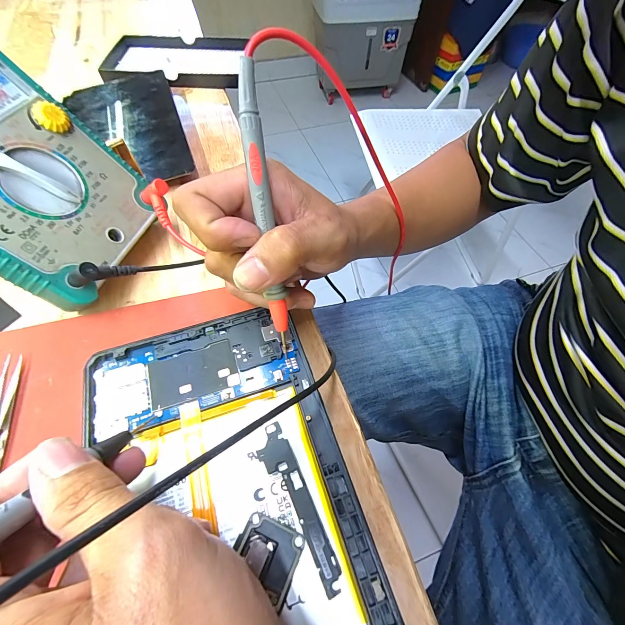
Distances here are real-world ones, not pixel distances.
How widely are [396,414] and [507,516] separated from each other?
0.130m

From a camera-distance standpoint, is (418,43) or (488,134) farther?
(418,43)

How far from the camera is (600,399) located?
23.2cm

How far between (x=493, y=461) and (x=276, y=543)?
258 millimetres

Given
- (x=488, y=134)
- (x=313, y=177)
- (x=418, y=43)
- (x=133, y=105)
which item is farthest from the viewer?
(x=418, y=43)

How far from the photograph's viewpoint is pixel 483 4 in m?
1.577

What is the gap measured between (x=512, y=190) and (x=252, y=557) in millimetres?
343

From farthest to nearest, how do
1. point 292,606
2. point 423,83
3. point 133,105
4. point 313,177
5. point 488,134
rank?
point 423,83 → point 313,177 → point 133,105 → point 488,134 → point 292,606

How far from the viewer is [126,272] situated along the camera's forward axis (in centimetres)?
19.7

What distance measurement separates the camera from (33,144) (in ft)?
0.605

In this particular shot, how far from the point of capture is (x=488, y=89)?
1921 millimetres

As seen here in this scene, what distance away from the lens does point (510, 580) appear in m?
0.275

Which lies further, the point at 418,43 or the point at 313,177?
the point at 418,43

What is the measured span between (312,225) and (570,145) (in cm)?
22.9

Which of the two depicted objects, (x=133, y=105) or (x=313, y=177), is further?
(x=313, y=177)

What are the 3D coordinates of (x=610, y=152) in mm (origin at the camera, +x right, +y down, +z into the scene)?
(185, -99, 194)

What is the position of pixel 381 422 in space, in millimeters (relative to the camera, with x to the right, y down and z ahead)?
(68, 109, 309)

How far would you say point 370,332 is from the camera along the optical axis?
293mm

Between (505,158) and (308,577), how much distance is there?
0.335m

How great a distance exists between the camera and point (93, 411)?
171mm

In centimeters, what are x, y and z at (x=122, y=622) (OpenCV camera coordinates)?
(-4.7, 7.6, 7.7)

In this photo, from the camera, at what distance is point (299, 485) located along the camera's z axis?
15.4cm

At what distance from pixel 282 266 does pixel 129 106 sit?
333mm
